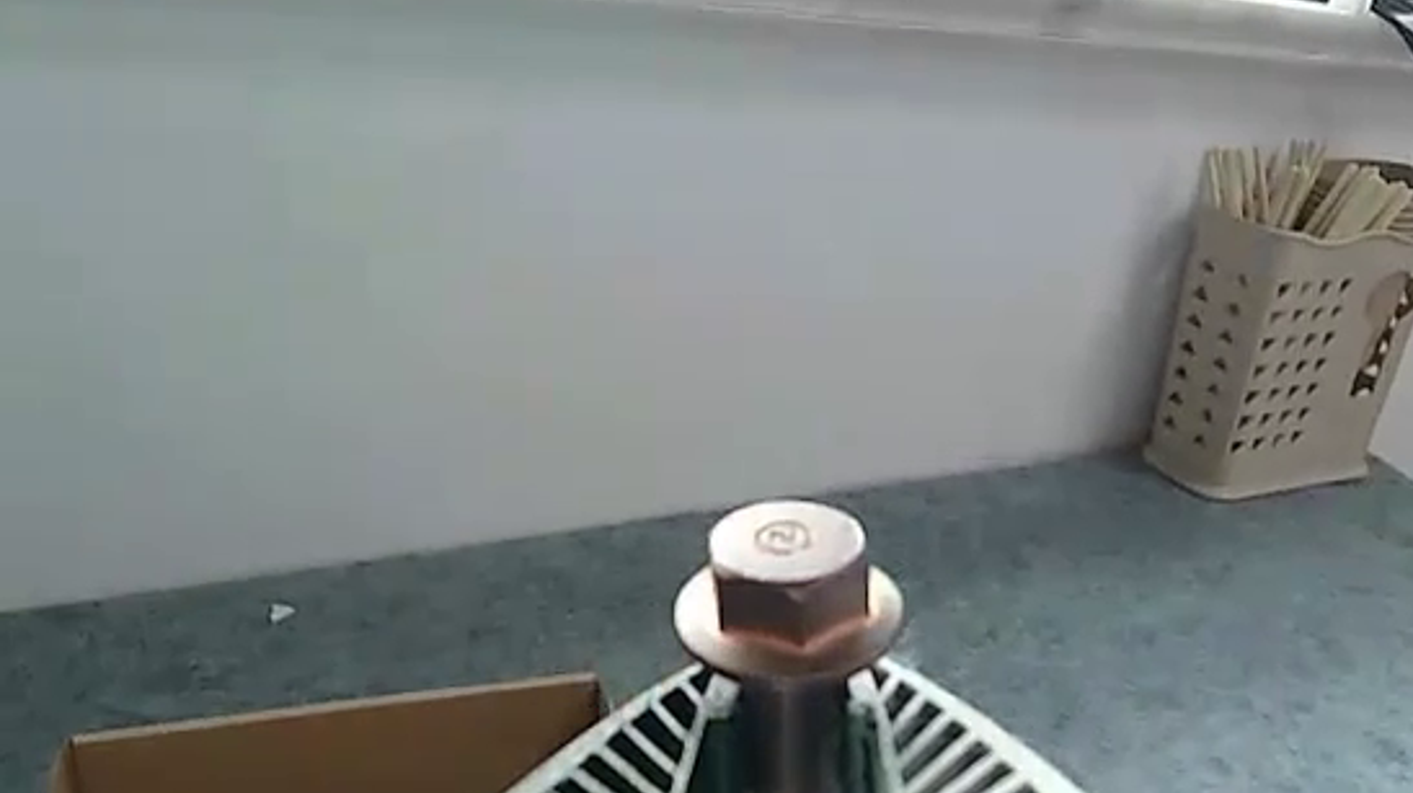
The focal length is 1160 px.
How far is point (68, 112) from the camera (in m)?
0.387
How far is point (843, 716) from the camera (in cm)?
12.3
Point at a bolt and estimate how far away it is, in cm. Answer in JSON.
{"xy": [789, 559], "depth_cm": 11.7}
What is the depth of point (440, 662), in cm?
46.1
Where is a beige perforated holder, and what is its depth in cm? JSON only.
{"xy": [1295, 326], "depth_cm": 64.5}
